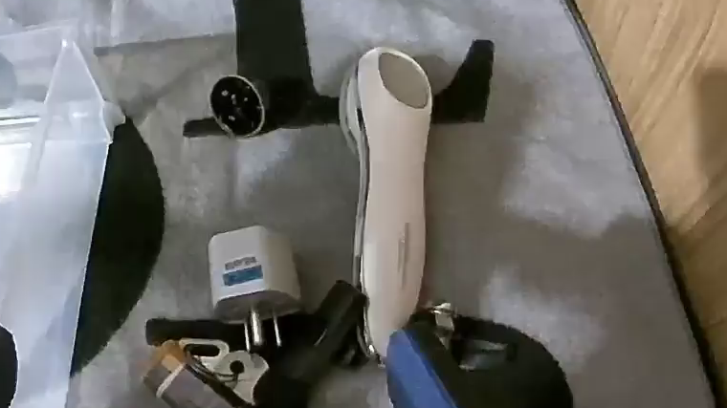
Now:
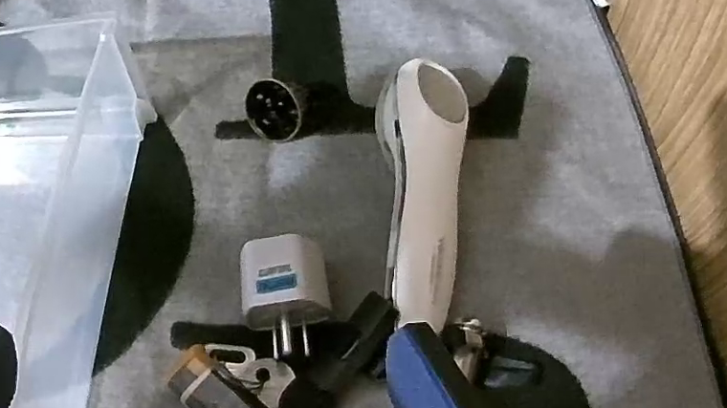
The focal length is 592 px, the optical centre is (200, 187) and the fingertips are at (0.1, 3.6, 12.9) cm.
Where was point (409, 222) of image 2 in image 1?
[375, 209]
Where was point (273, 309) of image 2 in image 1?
[242, 301]
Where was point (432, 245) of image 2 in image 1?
[399, 230]
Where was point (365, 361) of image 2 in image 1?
[336, 349]
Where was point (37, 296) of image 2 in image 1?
[11, 303]
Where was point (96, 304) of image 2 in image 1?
[70, 307]
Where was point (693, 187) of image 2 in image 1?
[664, 161]
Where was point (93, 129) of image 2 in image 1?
[60, 135]
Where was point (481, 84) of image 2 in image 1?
[445, 69]
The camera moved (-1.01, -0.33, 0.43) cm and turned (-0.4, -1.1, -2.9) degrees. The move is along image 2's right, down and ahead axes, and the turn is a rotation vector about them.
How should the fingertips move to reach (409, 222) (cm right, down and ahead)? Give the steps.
In image 1: (375, 209)
Lens distortion: too large to triangulate
Depth by eye ≈ 23.3 cm
Right of the camera ≈ 8.6 cm
Down from the camera ≈ 1.4 cm
From the fingertips = (right, down, depth) − fingertips = (8.6, 1.4, 23.3) − (0.1, 3.6, 12.9) = (8.5, -2.2, 10.4) cm
Between the fingers? no
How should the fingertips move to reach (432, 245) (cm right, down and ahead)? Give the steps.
In image 1: (399, 230)
Lens distortion: too large to triangulate
Depth by eye ≈ 22.8 cm
Right of the camera ≈ 9.5 cm
Down from the camera ≈ 2.4 cm
From the fingertips = (right, down, depth) − fingertips = (9.5, 2.4, 22.8) − (0.1, 3.6, 12.9) = (9.4, -1.2, 9.9) cm
Between the fingers? no
